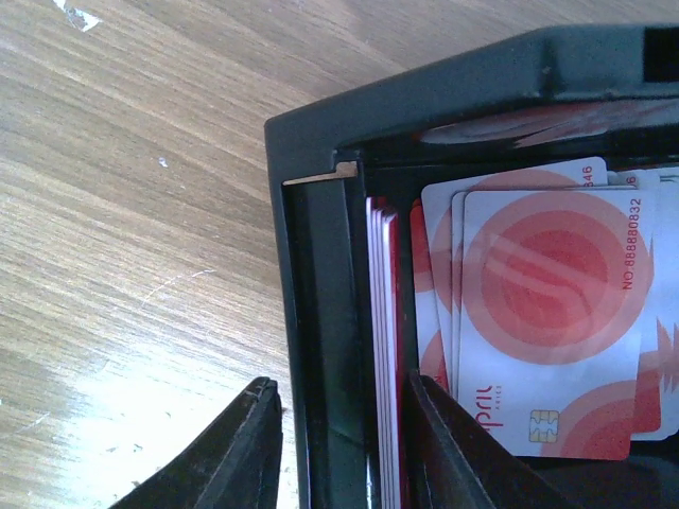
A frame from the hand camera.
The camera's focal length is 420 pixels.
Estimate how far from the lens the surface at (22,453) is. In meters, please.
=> It's about 0.13 m away.
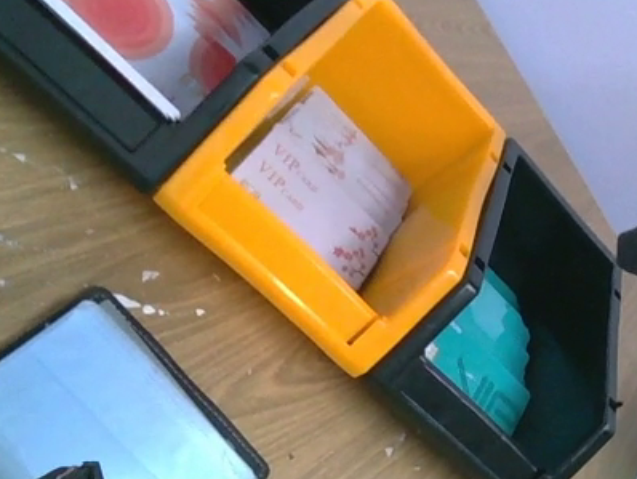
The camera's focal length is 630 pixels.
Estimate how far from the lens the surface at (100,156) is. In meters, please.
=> It's about 0.29 m away.
